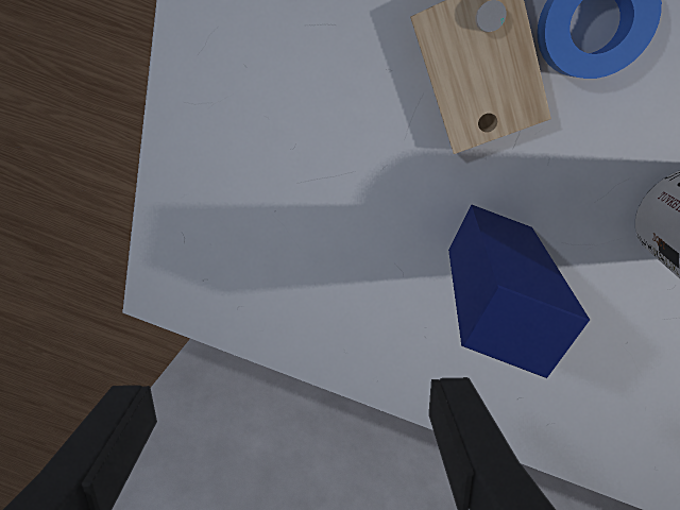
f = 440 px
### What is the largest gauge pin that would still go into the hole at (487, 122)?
About 1 centimeter

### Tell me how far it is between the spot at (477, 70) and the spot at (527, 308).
About 15 centimeters

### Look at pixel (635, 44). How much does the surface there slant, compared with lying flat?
About 0 degrees

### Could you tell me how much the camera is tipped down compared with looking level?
About 63 degrees

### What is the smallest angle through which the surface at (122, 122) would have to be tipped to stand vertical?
About 90 degrees

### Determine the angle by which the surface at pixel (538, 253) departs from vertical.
About 0 degrees

